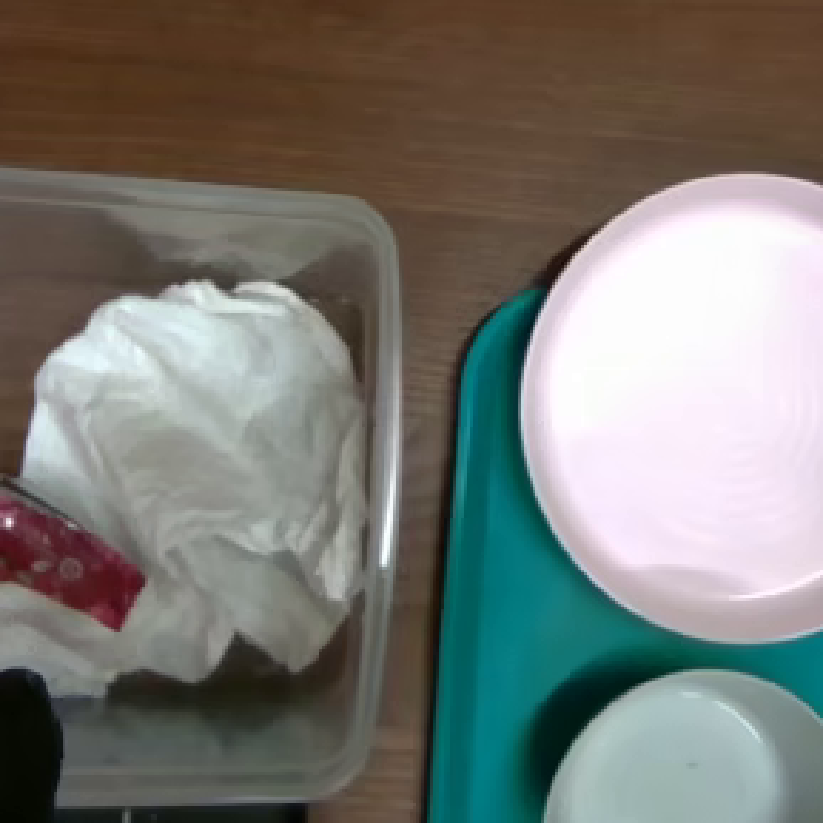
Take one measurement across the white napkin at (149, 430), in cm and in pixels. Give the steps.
Physical span ≈ 13.8 cm
Edges: (149, 300), (149, 667)
Span in the image = 667 - 300 = 367 px
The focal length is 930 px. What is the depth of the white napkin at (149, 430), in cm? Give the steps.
Distance from the camera = focal length × physical span / span in the image = 930 × 13.8 / 367 = 35.0 cm
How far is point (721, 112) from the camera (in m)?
0.421
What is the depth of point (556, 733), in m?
0.372
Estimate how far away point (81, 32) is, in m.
0.387
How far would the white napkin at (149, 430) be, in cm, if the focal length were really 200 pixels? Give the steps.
Distance from the camera = focal length × physical span / span in the image = 200 × 13.8 / 367 = 7.5 cm
